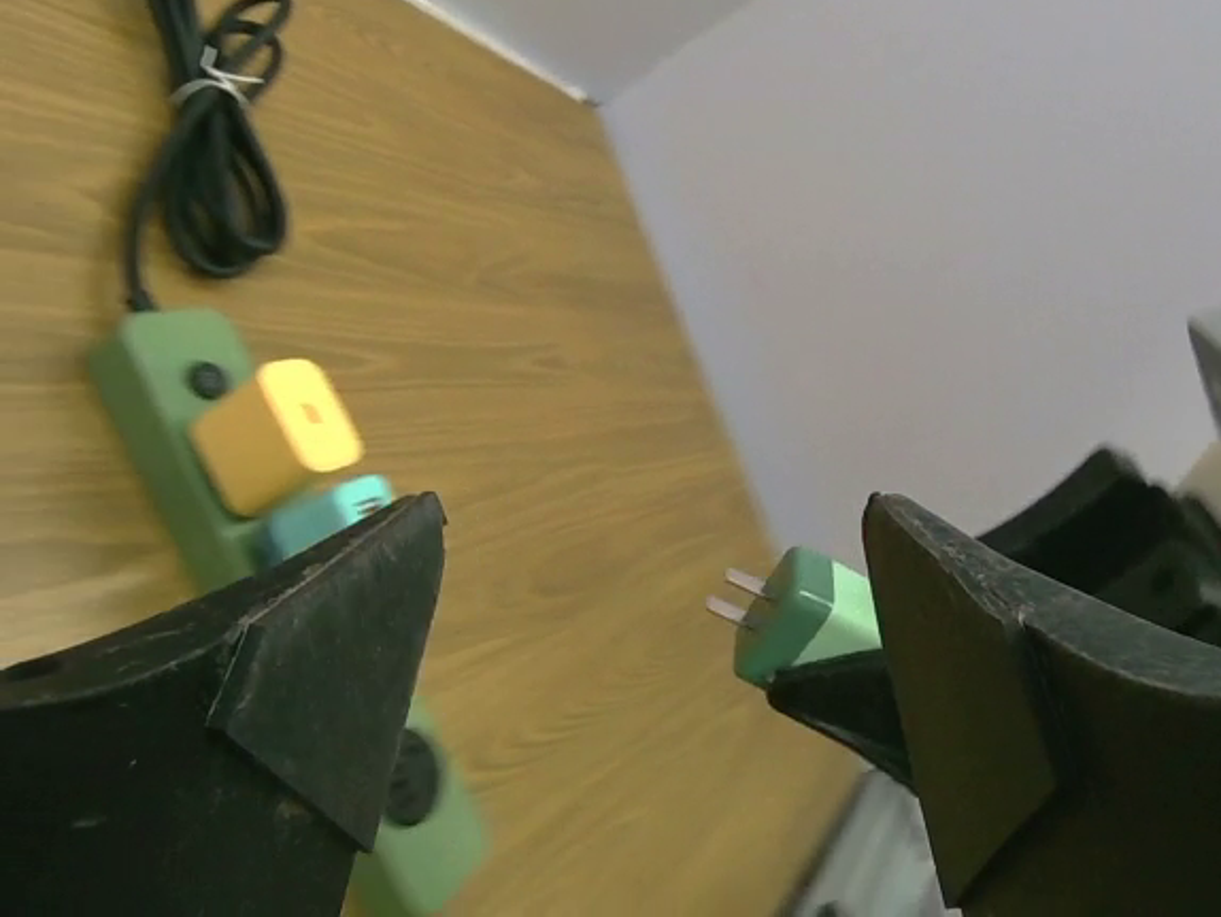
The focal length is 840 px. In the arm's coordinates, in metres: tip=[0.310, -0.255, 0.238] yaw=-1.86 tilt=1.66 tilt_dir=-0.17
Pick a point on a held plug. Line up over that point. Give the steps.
Held plug: pixel (809, 609)
Where the gripper would land: (35, 818)
Gap right in the image ≈ 0.094 m
Gap up in the image ≈ 0.038 m
Image right, in the arm's axes = (cos(yaw), sin(yaw)) = (cos(-1.86), sin(-1.86)) = (-0.285, -0.958)
Image up, in the arm's axes = (-sin(yaw), cos(yaw)) = (0.958, -0.285)
Move = gap right · image right + gap up · image up = 0.094 · (-0.285, -0.958) + 0.038 · (0.958, -0.285) = (0.010, -0.101) m
Target = tip + move = (0.310, -0.255) + (0.010, -0.101) = (0.320, -0.356) m
Length of the move = √(0.010² + (-0.101)²) = 0.101 m
Lined up to begin with (within 0.02 m)? 0.101 ≥ 0.02, so no
